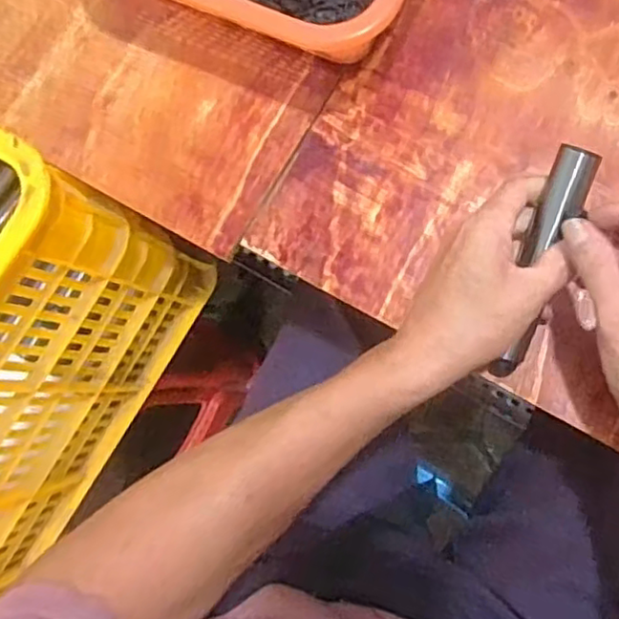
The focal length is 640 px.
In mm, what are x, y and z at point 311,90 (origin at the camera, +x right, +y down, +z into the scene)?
(3, -170, 483)

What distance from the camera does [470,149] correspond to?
1.477 feet

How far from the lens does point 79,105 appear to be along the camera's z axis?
1.708 feet

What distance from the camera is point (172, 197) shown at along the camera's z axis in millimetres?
496

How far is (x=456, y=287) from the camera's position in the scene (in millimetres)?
359

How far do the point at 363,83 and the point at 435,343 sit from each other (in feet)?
0.742

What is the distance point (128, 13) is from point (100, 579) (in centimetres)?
39.9

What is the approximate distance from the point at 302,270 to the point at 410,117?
0.140 metres

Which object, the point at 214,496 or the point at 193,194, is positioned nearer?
the point at 214,496

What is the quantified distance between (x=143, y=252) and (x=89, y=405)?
0.146m

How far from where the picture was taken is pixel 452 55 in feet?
1.523

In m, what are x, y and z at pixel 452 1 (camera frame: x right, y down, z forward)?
(0.112, -0.244, 0.469)

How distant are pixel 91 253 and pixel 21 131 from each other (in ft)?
0.350

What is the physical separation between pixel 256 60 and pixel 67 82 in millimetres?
148

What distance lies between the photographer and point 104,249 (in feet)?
1.760

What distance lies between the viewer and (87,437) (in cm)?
68.7

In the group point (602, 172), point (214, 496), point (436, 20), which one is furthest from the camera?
point (436, 20)

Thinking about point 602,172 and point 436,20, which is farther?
point 436,20

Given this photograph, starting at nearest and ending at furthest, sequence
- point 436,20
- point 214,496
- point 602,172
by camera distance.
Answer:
point 214,496 → point 602,172 → point 436,20

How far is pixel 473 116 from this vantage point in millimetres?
453

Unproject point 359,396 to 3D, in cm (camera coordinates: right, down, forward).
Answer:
(3.1, 4.7, 37.2)

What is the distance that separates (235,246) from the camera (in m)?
0.484
